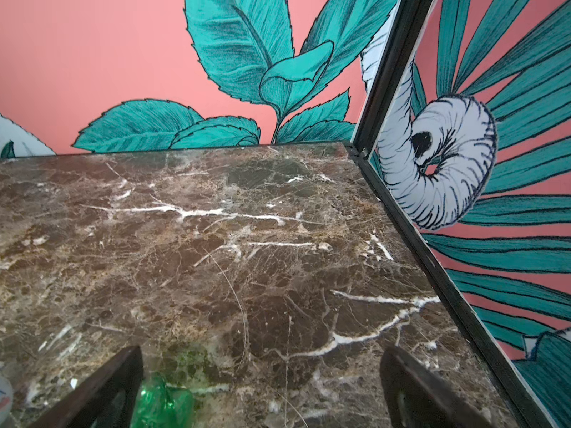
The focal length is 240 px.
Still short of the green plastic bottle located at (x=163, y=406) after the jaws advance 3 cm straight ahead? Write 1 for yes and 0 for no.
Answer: 1
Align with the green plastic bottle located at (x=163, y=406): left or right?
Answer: left
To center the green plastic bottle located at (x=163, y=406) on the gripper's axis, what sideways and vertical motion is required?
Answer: 7.3 cm to the left; 11.7 cm down
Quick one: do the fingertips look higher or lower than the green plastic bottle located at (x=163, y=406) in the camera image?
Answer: higher
